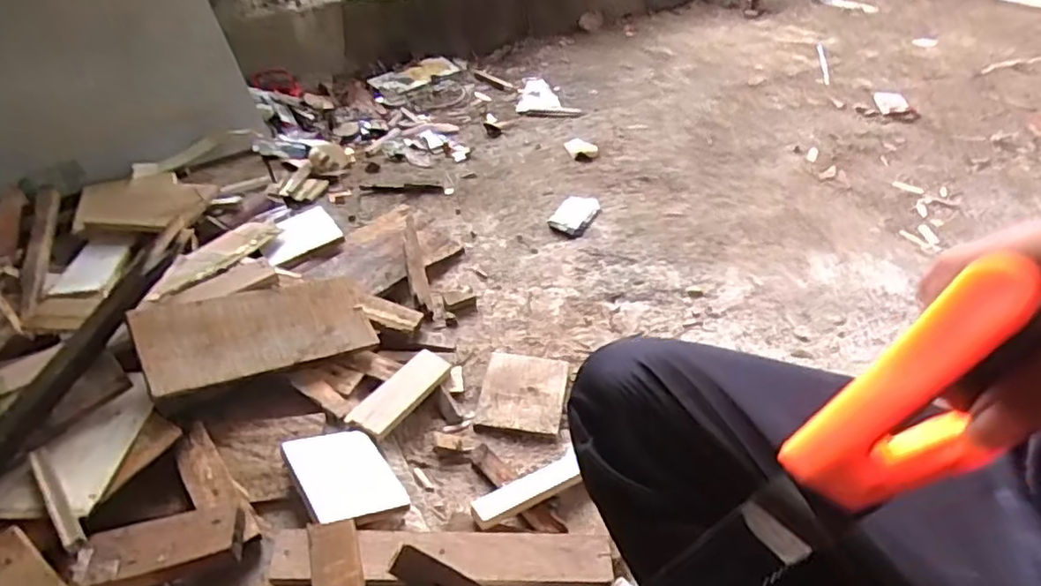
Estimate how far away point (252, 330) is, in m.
0.85
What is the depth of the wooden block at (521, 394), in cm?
91.4
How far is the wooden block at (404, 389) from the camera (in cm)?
86.8
